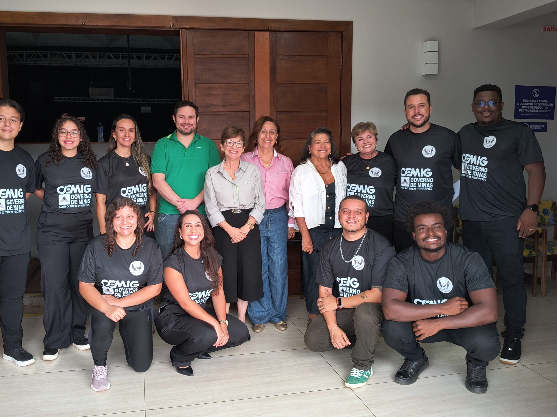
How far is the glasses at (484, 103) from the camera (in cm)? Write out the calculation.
Edges: (473, 103), (499, 102)
Real size ≈ 17.2 cm
Size in pixels = √((499 − 473)² + (103 − 102)²) = 26 px
Focal length ≈ 500 px
Distance from the camera = focal length × real size / size in pixels = 500 × 17.2 / 26 = 330.8 cm
